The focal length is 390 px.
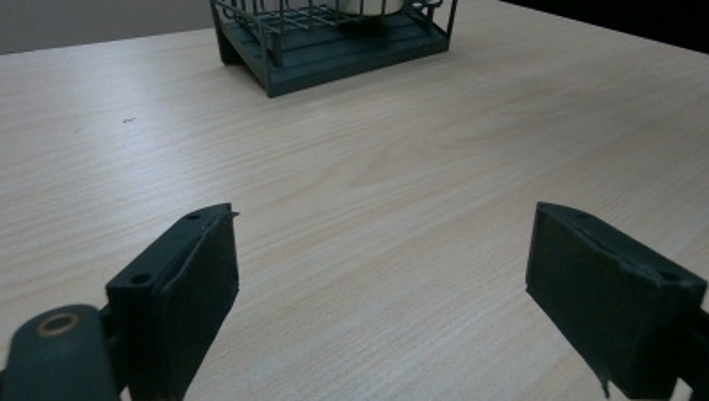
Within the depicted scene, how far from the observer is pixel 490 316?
0.168 metres

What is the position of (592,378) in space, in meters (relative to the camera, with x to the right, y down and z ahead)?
(0.091, 0.068, 0.148)

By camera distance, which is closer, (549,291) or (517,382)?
(549,291)

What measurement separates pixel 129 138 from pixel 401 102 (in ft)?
0.691

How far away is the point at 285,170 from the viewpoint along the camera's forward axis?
0.803ft

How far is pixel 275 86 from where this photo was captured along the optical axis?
0.322 metres

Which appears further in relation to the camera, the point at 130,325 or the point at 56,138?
the point at 56,138

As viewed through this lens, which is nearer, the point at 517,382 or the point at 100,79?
the point at 517,382

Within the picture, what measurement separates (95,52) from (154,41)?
0.059m

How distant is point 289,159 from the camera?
255 millimetres

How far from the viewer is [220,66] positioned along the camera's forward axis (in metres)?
0.372

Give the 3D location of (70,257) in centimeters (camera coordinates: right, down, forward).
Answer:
(-13.5, 2.7, 18.2)

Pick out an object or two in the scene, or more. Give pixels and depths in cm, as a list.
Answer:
- basket (332, 31): 38.5 cm

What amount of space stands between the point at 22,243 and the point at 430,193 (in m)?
0.215

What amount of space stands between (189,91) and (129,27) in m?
1.194

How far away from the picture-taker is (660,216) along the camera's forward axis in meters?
0.227

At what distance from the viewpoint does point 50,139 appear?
0.260 meters

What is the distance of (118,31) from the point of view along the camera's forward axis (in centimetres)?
123.3
